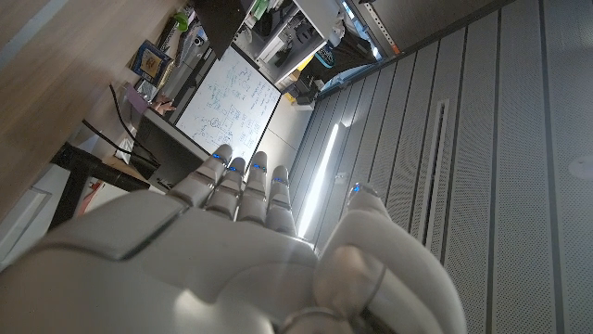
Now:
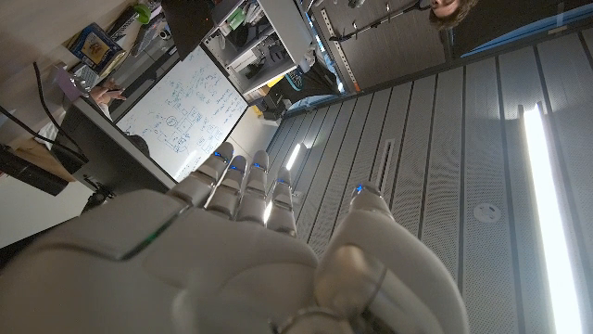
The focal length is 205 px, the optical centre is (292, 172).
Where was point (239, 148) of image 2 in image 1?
[277, 139]
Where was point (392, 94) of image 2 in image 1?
[440, 47]
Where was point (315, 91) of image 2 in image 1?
[348, 64]
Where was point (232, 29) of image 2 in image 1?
[256, 19]
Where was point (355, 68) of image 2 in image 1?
[391, 28]
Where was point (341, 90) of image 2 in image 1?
[377, 57]
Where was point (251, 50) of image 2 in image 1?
[278, 36]
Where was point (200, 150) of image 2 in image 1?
[243, 145]
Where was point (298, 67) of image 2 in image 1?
[328, 42]
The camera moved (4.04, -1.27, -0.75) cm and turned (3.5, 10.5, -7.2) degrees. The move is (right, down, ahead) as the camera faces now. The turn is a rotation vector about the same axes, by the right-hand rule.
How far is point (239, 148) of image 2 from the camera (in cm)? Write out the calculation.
In image 1: (277, 139)
Lens distortion: small
Without the rotation = (277, 139) rotated by (-3.5, -10.5, 7.2) degrees = (242, 147)
Shift in x = 242 - 239 = 3 px, too small to triangulate
Depth ~ 242.0 cm
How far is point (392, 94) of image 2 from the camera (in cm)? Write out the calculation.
In image 1: (440, 47)
Lens distortion: small, but non-square pixels can throw off triangulation
Depth ~ 202.5 cm
